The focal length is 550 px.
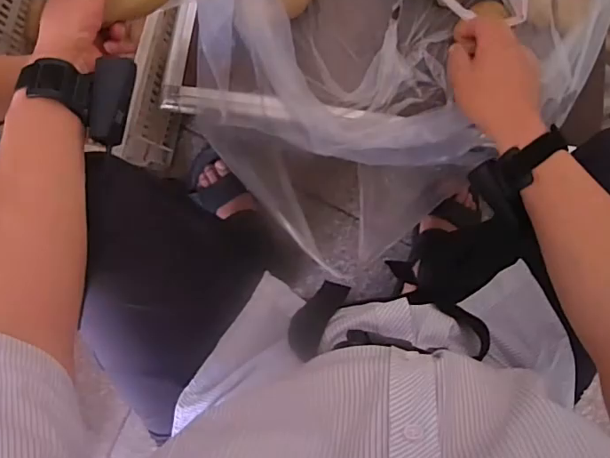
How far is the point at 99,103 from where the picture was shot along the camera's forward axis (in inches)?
16.12

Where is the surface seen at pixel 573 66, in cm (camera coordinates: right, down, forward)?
(31.2, -17.8, 55.6)

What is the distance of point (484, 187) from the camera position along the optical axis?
0.508 m

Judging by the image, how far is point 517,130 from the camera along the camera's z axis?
0.454m

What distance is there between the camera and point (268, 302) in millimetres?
529

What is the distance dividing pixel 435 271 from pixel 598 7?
1.361ft

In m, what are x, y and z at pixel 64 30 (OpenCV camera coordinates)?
(-0.204, -0.163, 0.408)

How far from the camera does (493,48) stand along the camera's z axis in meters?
0.489

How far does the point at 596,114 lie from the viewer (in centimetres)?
62.3

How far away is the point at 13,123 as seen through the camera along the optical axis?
37.5cm

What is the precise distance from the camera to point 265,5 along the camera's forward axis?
21.74 inches

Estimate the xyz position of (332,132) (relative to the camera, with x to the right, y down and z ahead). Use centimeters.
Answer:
(3.0, -10.4, 58.4)

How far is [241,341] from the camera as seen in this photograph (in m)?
0.501
